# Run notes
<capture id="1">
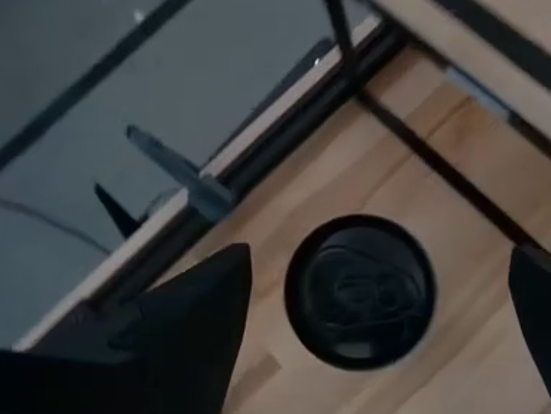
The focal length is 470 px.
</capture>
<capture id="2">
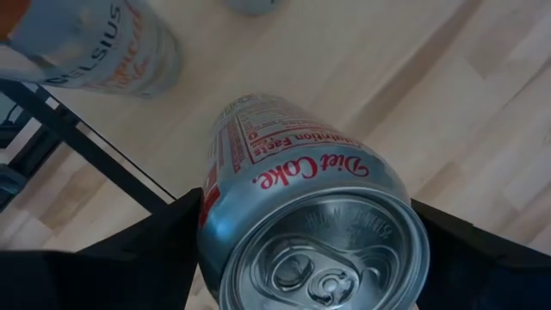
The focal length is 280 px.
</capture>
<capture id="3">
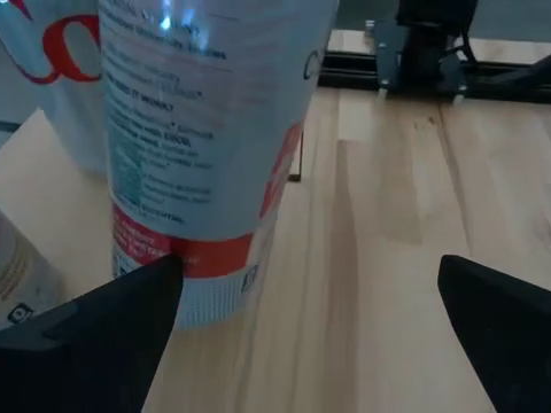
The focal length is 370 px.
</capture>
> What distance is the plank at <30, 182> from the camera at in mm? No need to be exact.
The range from the camera to the plank at <30, 182> is 235 mm.
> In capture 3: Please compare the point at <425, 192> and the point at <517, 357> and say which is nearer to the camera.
Of the point at <425, 192> and the point at <517, 357>, nearest the camera position is the point at <517, 357>.
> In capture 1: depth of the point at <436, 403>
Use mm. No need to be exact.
The point at <436, 403> is at a depth of 284 mm.
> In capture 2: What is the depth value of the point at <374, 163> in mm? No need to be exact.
The point at <374, 163> lies at roughly 73 mm from the camera.
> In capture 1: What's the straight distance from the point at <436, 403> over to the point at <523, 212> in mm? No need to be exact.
Between the point at <436, 403> and the point at <523, 212>, the distance is 136 mm.
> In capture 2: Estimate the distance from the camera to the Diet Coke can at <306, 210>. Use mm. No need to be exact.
The distance between the lens and the Diet Coke can at <306, 210> is 65 mm.
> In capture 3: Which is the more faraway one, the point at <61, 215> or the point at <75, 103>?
Of the two, the point at <61, 215> and the point at <75, 103>, the farther is the point at <61, 215>.
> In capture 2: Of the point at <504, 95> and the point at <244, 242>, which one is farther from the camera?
For the point at <244, 242> versus the point at <504, 95>, the deeper object is the point at <504, 95>.
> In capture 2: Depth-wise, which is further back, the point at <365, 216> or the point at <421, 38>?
Comparing how far the point at <365, 216> and the point at <421, 38> are from the camera, the farther is the point at <421, 38>.
